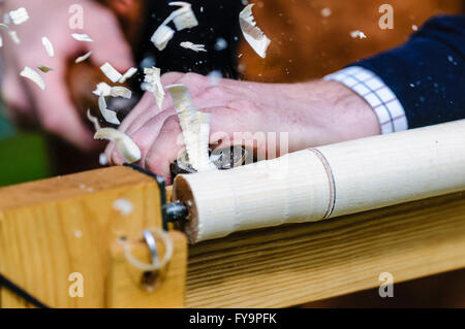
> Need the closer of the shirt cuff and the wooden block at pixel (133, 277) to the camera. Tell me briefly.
That's the wooden block.
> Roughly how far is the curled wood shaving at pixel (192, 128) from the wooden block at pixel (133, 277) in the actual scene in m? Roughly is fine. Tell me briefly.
Roughly 0.13 m in a straight line.
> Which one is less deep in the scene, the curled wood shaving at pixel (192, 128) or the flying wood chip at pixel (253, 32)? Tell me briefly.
The curled wood shaving sits closer.
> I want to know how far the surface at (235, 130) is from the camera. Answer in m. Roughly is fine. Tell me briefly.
Looks like 0.55 m.
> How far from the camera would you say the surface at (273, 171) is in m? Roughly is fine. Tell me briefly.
About 0.46 m from the camera.
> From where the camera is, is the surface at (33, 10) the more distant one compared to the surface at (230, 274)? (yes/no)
yes
